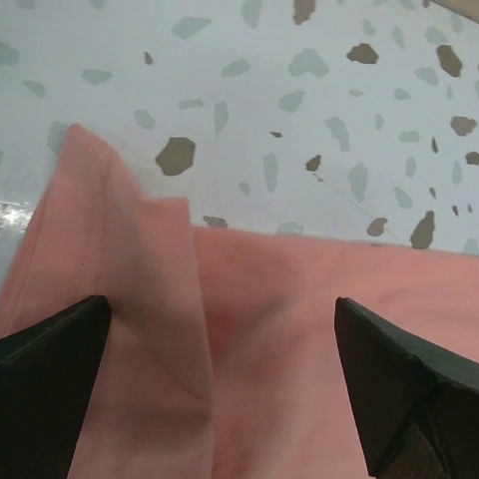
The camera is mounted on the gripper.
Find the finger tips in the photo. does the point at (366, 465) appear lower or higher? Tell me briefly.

The point at (366, 465) is lower in the photo.

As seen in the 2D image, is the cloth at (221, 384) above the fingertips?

No.

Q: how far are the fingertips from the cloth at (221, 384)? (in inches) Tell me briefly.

Distance is 1.6 in.

